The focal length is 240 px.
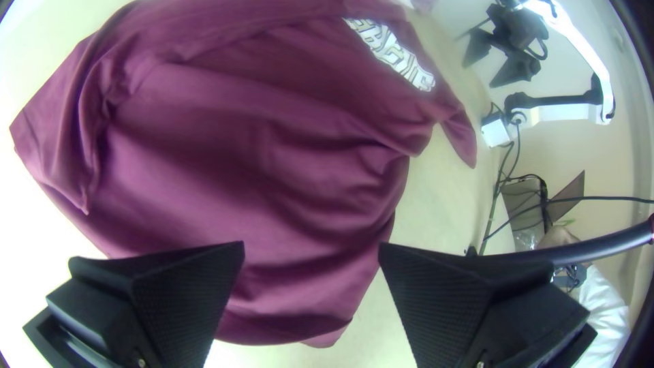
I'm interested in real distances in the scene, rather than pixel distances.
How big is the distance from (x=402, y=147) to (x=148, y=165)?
22.1cm

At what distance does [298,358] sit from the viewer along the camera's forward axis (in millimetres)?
150

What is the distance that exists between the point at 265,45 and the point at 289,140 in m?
0.109

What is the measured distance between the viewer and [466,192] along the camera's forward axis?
31.4 cm

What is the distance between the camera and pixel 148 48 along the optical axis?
134 mm

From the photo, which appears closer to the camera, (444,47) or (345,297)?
(345,297)

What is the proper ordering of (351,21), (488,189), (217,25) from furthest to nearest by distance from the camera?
1. (488,189)
2. (351,21)
3. (217,25)

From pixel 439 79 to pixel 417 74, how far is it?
0.073 metres

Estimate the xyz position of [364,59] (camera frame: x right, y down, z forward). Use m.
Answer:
(0.066, -0.156, 0.249)

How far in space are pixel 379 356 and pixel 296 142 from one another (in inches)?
8.61

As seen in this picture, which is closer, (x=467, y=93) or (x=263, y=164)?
(x=263, y=164)

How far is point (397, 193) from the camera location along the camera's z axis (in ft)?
0.706

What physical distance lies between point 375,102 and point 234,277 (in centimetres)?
22.6

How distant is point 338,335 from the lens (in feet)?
0.508

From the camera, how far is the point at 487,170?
15.12 inches

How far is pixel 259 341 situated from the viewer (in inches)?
5.01

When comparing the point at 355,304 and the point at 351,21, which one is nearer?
the point at 355,304

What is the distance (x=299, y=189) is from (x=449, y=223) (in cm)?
22.0

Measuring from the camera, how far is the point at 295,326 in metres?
0.145

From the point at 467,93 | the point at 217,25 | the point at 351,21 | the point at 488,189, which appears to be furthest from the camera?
the point at 467,93

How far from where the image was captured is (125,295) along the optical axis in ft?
0.119

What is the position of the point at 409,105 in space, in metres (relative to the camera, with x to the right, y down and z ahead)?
(0.119, -0.099, 0.251)

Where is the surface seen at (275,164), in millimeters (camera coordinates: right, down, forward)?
(-26, -18, 176)
